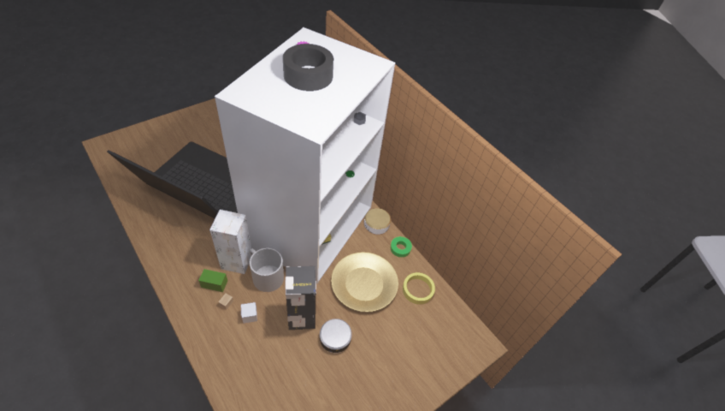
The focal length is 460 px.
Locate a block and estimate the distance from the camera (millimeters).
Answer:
(213, 280), 1268 millimeters

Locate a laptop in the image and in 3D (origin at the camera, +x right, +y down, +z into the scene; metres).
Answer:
(193, 175), at (-0.568, -0.099, 1.537)

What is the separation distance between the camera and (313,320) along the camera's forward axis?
1208 mm

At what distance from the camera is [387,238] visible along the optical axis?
1462 millimetres

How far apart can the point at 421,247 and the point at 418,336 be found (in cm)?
79.3

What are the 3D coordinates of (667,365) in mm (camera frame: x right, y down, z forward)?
(1458, 763, 2187)

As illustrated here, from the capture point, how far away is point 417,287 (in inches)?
53.51

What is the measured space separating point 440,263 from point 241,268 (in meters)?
0.939

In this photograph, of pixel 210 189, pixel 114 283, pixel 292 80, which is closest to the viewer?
pixel 292 80

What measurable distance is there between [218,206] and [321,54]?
668mm

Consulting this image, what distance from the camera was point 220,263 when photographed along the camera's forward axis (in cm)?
131.2

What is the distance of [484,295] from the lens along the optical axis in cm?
178.6

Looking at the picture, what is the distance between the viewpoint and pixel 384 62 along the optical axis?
3.620 feet

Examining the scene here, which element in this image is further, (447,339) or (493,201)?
(493,201)

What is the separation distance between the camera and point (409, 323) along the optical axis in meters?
1.284

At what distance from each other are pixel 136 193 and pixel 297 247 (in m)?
0.626

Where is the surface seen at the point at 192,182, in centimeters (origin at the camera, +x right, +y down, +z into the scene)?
(-56.4, -7.5, 151.8)

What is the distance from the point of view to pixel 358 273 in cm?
136.6

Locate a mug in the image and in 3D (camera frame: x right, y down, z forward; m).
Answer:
(265, 265), at (-0.287, 0.178, 1.353)

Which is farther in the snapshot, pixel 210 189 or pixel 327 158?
pixel 210 189
